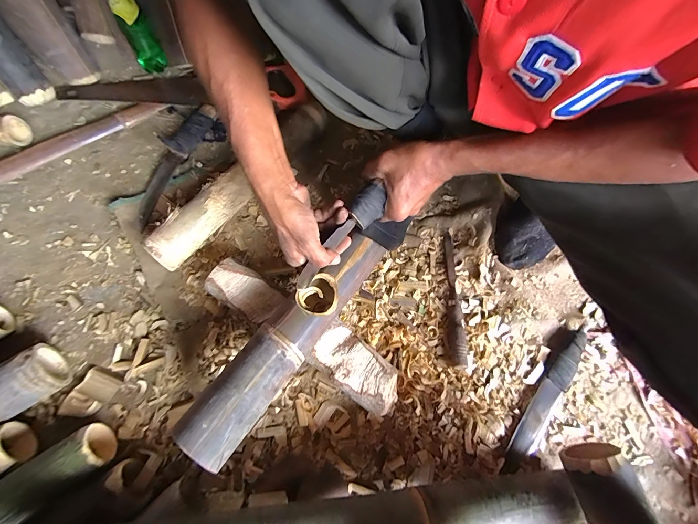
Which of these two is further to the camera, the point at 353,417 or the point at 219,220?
the point at 219,220

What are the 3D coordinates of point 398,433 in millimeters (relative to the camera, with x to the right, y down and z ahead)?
(74, 256, 462)

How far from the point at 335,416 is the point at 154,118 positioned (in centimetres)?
69.0

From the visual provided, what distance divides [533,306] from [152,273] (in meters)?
0.658

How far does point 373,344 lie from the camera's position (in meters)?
0.507

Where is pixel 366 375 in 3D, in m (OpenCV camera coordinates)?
(0.024, 0.162, 0.440)

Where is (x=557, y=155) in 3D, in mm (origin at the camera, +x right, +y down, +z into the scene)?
(197, -101, 292)

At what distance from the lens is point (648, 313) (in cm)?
32.0

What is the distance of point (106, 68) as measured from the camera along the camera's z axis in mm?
696

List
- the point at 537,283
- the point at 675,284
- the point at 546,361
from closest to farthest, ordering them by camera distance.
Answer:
the point at 675,284
the point at 546,361
the point at 537,283

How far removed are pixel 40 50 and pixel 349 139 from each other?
24.54 inches

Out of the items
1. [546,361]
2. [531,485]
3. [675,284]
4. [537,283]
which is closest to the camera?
[675,284]

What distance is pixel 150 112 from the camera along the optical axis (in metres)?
0.651

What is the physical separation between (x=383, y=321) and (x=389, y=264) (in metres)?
0.104

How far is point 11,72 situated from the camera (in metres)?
0.581

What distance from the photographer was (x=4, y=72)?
57.5 centimetres

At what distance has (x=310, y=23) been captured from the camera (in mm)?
207

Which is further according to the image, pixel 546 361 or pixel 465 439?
pixel 546 361

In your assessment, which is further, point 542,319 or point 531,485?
point 542,319

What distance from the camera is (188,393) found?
474 mm

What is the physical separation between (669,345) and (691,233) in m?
0.109

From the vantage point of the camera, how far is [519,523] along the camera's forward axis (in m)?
0.369

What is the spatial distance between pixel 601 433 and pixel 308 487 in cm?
44.0
